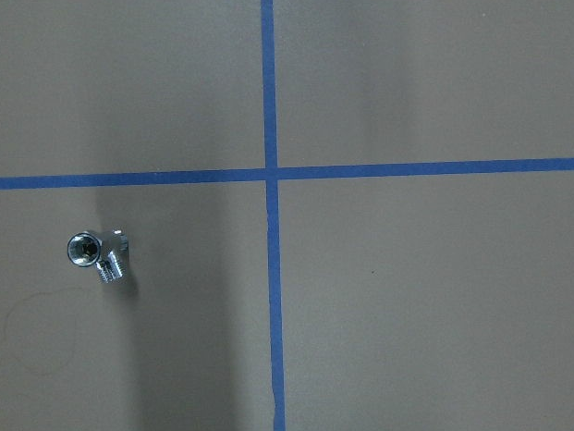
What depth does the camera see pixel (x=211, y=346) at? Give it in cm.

35.9 cm

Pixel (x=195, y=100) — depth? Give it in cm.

35.1 cm

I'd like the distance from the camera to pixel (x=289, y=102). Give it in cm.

35.1 cm

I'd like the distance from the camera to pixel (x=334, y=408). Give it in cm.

36.0 cm

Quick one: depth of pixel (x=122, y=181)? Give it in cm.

35.5 cm

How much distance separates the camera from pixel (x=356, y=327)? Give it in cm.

35.8 cm

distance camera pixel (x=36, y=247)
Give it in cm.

35.7 cm

